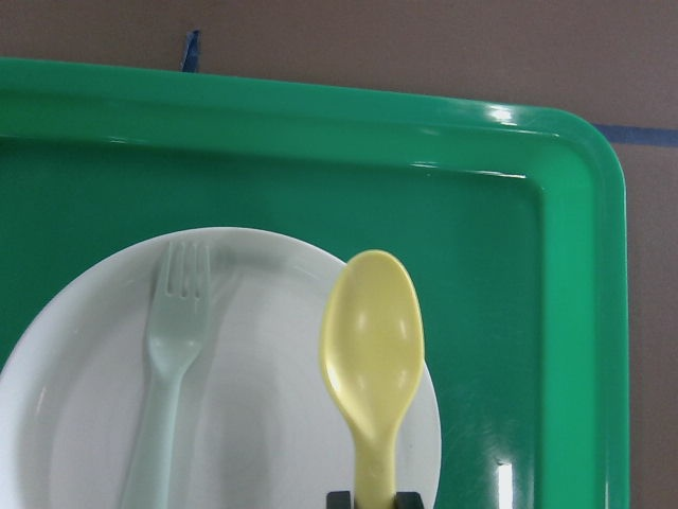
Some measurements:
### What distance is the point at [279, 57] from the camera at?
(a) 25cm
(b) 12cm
(a) 25cm

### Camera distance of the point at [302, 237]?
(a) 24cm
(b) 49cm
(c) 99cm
(a) 24cm

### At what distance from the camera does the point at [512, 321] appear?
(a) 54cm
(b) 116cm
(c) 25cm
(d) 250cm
(c) 25cm

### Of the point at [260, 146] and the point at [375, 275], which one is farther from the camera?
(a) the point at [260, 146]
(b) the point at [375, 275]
(a) the point at [260, 146]

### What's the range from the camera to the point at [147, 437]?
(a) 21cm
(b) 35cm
(a) 21cm

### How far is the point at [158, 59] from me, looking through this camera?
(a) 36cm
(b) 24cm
(b) 24cm

